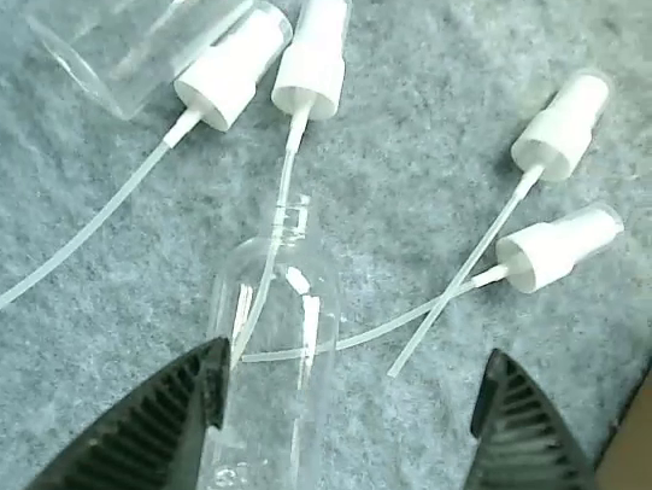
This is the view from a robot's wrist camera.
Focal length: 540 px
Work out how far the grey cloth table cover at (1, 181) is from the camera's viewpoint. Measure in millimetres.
180
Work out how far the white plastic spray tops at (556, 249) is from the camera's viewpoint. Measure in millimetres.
197
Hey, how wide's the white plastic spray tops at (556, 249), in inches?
0.7
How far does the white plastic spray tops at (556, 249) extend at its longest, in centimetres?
4.8
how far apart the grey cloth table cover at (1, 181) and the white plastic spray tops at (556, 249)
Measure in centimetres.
19.4
